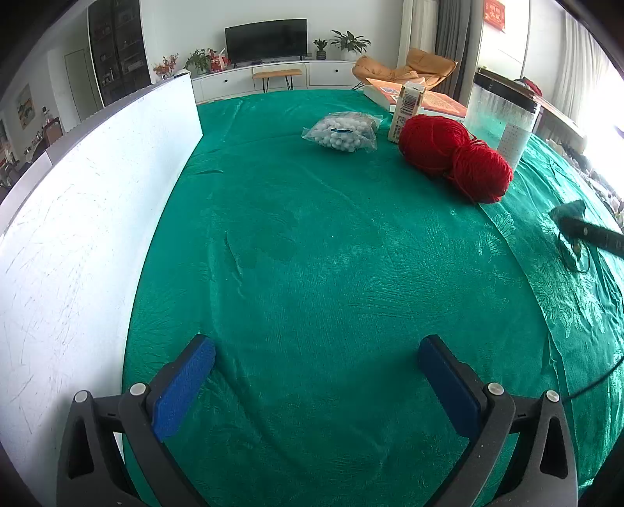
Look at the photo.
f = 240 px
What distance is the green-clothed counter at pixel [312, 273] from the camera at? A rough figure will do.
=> 5 inches
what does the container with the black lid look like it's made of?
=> It looks like clear plastic.
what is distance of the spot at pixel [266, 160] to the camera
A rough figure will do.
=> 8 inches
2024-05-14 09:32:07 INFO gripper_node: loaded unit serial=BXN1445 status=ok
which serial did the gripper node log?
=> BXN1445
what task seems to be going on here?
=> Unclear, gripper open over a covered table
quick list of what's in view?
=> Gripper jaws, a green-covered table, red yarn balls, a clear bag of white balls, a small box, a clear container with a black lid, a tan chair, a TV, a white cabinet and some plants.
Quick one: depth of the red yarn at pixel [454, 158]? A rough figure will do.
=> 6 inches
